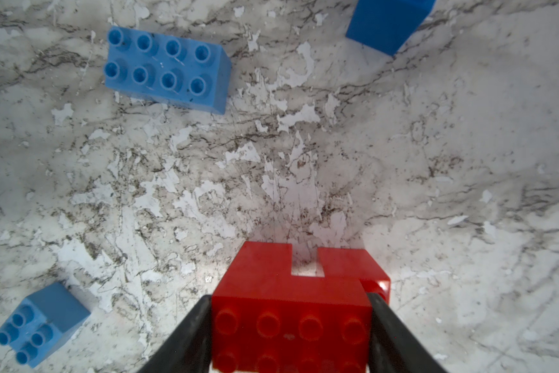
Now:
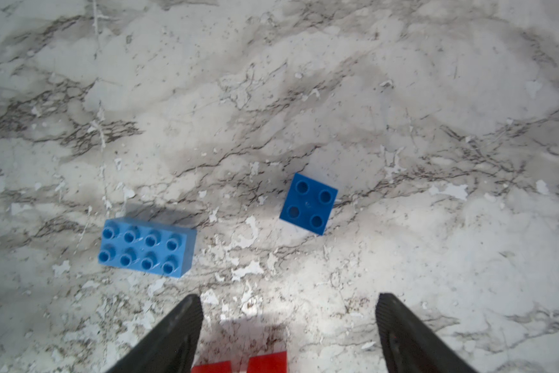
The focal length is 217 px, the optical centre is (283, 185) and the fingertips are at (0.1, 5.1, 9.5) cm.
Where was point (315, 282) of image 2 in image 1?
[389, 134]
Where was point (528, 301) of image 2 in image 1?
out of view
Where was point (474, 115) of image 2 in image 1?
out of view
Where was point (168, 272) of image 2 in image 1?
[198, 90]
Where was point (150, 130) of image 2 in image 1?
out of view
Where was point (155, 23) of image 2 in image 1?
out of view
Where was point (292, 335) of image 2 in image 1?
[355, 204]
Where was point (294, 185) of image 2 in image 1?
out of view
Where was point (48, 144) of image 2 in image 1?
out of view
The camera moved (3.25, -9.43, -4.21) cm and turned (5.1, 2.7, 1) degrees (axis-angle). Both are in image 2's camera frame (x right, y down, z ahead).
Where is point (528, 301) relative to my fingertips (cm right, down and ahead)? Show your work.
In image 1: out of view, so can't triangulate
Depth ≈ 18.2 cm
Right of the camera ≈ 20.7 cm
Down from the camera ≈ 9.2 cm
From the fingertips = (right, down, depth) − fingertips = (20.7, 9.2, 18.2) − (0.1, 5.1, 9.5) = (20.6, 4.1, 8.7) cm
Would closing now pinch that exact spot? no
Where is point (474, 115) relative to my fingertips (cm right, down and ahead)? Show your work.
In image 1: out of view, so can't triangulate
Depth ≈ 18.5 cm
Right of the camera ≈ 16.3 cm
Down from the camera ≈ -5.6 cm
From the fingertips = (right, down, depth) − fingertips = (16.3, -5.6, 18.5) − (0.1, 5.1, 9.5) = (16.2, -10.7, 9.0) cm
Would closing now pinch that exact spot? no
